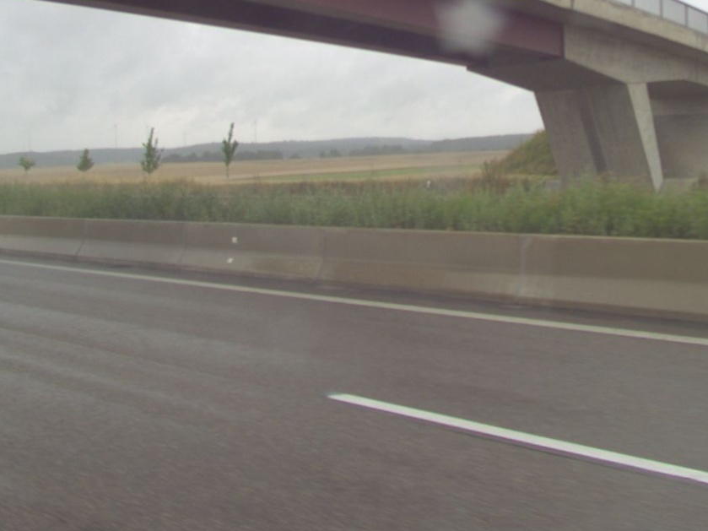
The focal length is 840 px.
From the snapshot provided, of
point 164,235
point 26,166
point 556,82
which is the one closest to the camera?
point 164,235

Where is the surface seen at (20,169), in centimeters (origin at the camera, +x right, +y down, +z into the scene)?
(-2995, -845, 7568)

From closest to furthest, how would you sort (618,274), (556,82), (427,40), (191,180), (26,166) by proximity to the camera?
(618,274) → (427,40) → (556,82) → (191,180) → (26,166)

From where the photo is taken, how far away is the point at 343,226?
13.5 m

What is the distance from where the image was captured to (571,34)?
1088 inches

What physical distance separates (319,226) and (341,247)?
122 cm

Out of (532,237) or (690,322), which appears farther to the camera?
(532,237)

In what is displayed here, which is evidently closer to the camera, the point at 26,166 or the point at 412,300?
the point at 412,300

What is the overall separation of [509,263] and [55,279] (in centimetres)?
765

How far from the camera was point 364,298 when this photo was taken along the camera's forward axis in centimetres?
1208

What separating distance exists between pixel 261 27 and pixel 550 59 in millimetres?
10879

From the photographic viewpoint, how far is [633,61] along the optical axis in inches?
1224

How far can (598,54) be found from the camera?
29.1 m

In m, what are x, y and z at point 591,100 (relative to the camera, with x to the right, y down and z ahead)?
(9.20, -6.23, 32.11)

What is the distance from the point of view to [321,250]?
42.7ft

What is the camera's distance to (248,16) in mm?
21201

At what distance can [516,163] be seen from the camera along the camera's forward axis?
45.1 meters

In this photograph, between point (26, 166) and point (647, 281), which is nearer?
point (647, 281)

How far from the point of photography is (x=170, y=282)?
13.2m

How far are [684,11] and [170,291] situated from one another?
27.2 meters

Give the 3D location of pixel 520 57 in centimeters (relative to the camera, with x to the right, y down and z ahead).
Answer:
(576, -695, 2849)

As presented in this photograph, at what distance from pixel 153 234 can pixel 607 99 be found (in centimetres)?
2165

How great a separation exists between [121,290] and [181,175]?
153ft
